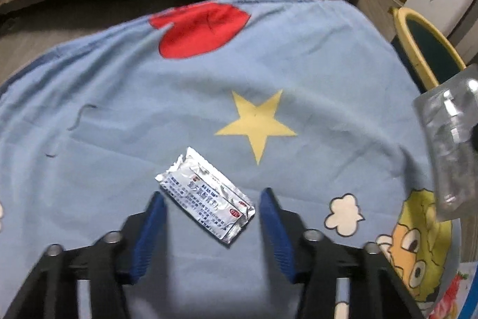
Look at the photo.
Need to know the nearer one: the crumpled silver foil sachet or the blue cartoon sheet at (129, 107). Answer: The crumpled silver foil sachet.
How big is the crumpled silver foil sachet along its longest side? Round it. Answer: About 2 inches.
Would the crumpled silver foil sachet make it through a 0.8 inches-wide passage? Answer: No.
